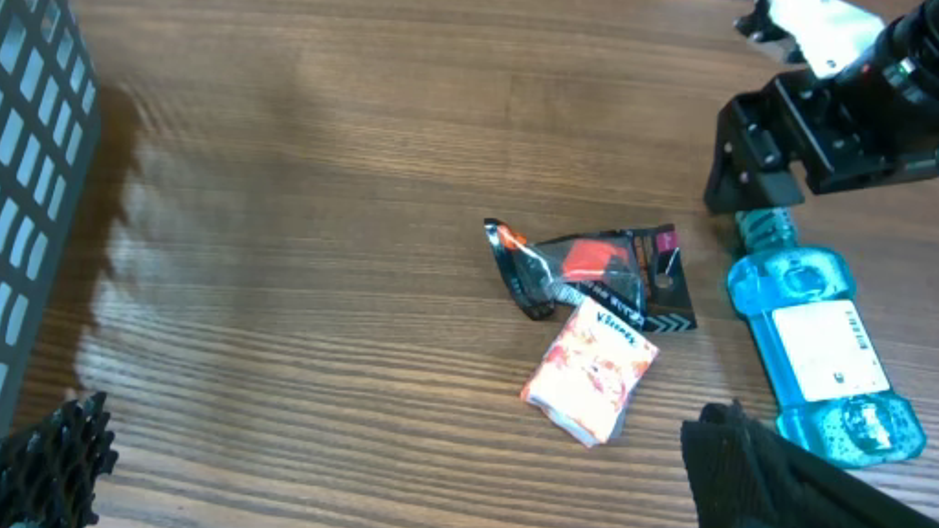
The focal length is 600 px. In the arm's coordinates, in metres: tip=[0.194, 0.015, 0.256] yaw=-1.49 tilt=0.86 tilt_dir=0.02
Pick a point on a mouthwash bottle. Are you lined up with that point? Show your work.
Mouthwash bottle: at (844, 418)
Going straight down, the gripper lands at: (360, 469)
Error right in the image ≈ 0.273 m
Error up in the image ≈ 0.028 m
Image right, in the arm's axes = (cos(yaw), sin(yaw)) = (cos(-1.49), sin(-1.49)) = (0.081, -0.997)
Image up, in the arm's axes = (-sin(yaw), cos(yaw)) = (0.997, 0.081)
Move = error right · image right + error up · image up = 0.273 · (0.081, -0.997) + 0.028 · (0.997, 0.081) = (0.050, -0.270) m
New position = tip + move = (0.194, 0.015) + (0.050, -0.270) = (0.244, -0.255) m
Distance to move = √(0.050² + (-0.270)²) = 0.275 m
Lined up (within 0.02 m)? 0.275 ≥ 0.02, so no
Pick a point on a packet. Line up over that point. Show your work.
Packet: at (617, 264)
Going straight down, the gripper lands at: (360, 469)
Error right in the image ≈ 0.162 m
Error up in the image ≈ 0.124 m
Image right, in the arm's axes = (cos(yaw), sin(yaw)) = (cos(-1.49), sin(-1.49)) = (0.081, -0.997)
Image up, in the arm's axes = (-sin(yaw), cos(yaw)) = (0.997, 0.081)
Move = error right · image right + error up · image up = 0.162 · (0.081, -0.997) + 0.124 · (0.997, 0.081) = (0.137, -0.151) m
New position = tip + move = (0.194, 0.015) + (0.137, -0.151) = (0.331, -0.136) m
Distance to move = √(0.137² + (-0.151)²) = 0.204 m
Lined up already (within 0.02 m)? 0.204 ≥ 0.02, so no
